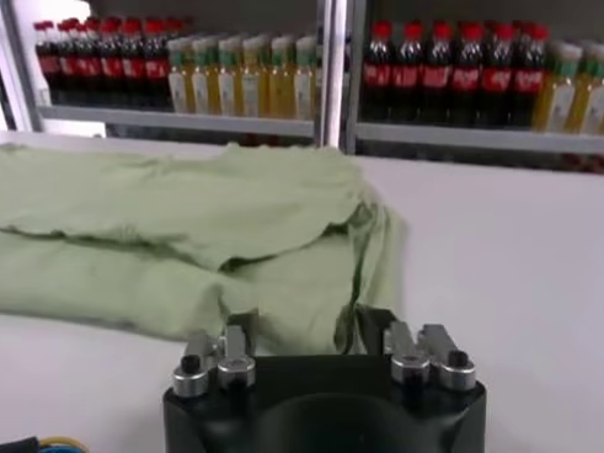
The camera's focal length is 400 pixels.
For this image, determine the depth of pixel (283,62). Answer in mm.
1060 mm
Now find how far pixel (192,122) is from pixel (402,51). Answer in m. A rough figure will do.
0.59 m
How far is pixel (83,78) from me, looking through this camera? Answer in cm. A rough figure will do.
119 cm
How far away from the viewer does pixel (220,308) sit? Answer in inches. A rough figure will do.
11 in
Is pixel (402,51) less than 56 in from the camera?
yes
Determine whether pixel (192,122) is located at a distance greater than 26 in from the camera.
yes
